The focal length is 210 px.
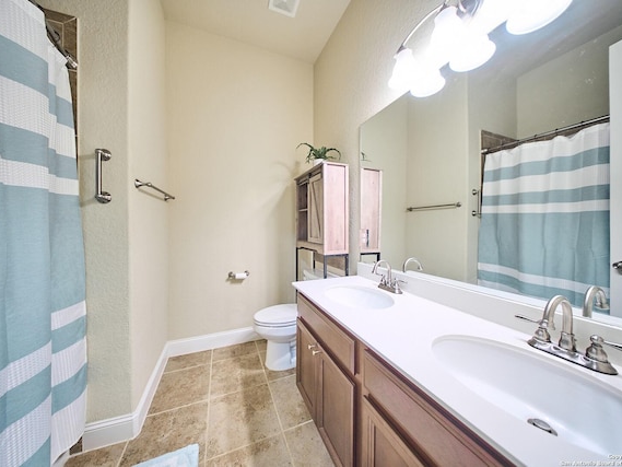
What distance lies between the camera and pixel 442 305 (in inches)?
38.1

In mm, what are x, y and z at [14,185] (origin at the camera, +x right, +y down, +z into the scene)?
(-941, -152, 637)

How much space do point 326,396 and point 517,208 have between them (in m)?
1.08

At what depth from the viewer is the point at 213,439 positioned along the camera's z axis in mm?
1092

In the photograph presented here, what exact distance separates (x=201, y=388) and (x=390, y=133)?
2.09 m

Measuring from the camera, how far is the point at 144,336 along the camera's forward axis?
1.24m

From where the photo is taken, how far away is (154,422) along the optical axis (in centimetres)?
117

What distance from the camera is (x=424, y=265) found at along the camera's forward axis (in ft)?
3.71

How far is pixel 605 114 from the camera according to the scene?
610 mm

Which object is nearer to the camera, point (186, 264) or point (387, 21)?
point (387, 21)

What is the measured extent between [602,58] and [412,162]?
0.62 metres

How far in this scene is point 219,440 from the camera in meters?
1.09

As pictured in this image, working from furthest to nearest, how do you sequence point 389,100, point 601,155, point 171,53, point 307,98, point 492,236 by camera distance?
point 307,98
point 171,53
point 389,100
point 492,236
point 601,155

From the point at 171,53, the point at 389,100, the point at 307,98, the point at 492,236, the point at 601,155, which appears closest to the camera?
the point at 601,155

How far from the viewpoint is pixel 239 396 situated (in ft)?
4.49

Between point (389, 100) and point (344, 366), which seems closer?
point (344, 366)

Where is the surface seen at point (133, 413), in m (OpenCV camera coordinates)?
(-0.93, 0.95, 1.08)

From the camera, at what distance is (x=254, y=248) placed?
6.73 feet

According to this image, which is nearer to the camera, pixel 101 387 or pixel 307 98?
pixel 101 387

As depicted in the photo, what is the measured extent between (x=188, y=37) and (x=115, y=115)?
1366mm

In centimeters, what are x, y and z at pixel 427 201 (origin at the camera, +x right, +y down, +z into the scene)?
(59, -16, 111)

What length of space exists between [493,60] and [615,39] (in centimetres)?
33

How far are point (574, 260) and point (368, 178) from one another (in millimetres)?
1003
